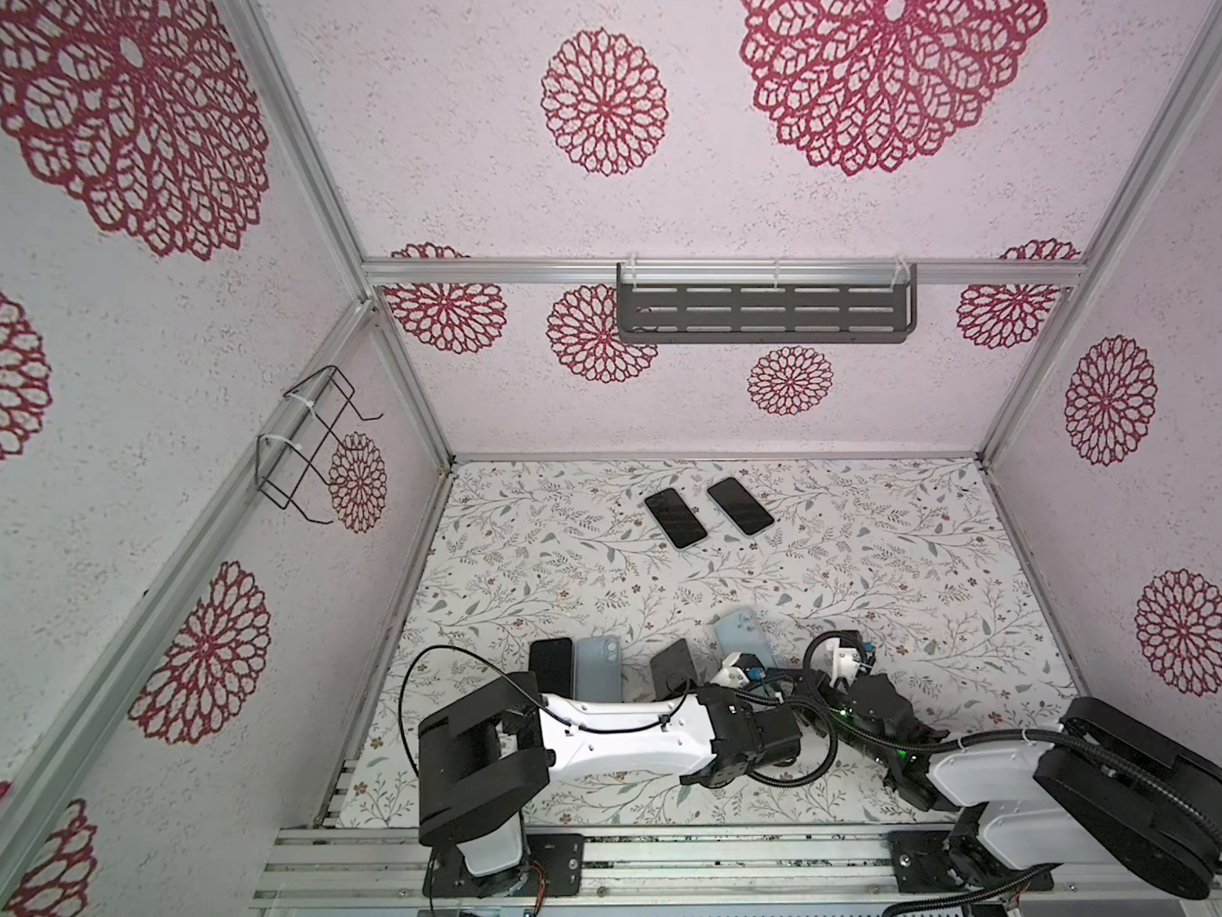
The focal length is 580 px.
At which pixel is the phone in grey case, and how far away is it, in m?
(681, 525), 1.119 m
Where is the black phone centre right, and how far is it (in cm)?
(742, 507), 114.5 cm
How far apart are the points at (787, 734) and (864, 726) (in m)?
0.104
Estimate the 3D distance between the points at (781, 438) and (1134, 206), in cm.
68.1
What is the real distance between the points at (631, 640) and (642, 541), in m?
0.209
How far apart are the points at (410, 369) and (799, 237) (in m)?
0.742
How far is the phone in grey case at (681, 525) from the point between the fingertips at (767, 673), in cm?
36.3
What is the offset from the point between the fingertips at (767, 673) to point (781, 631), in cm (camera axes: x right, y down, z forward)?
4.0, -3.7, 12.1
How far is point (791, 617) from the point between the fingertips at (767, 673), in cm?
16.0
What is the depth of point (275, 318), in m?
0.769
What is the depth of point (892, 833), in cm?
77.9
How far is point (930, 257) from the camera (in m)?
0.946
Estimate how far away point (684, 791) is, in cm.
82.1
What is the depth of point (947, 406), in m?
1.195
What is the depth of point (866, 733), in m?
0.676
